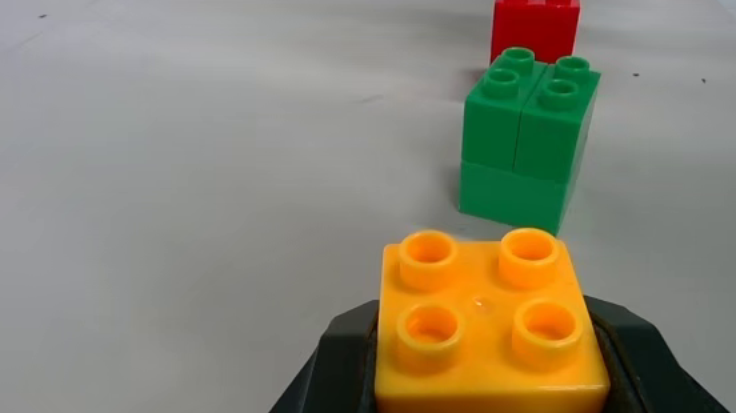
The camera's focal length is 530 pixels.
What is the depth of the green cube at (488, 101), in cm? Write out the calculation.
Actual size ≈ 1.5 cm
Endpoints: (469, 95), (520, 113)
Size in pixels = sqrt((520 - 469)^2 + (113 - 95)^2) = 54 px
Depth = focal length * actual size / size in pixels = 530 * 1.5 / 54 = 14.7 cm
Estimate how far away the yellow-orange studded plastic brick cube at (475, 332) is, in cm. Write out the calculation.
Actual size ≈ 3.2 cm
Endpoints: (379, 330), (593, 335)
Size in pixels = sqrt((593 - 379)^2 + (335 - 330)^2) = 214 px
Depth = focal length * actual size / size in pixels = 530 * 3.2 / 214 = 7.9 cm
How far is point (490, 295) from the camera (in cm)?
8.4
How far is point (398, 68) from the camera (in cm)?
23.3
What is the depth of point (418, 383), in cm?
7.1
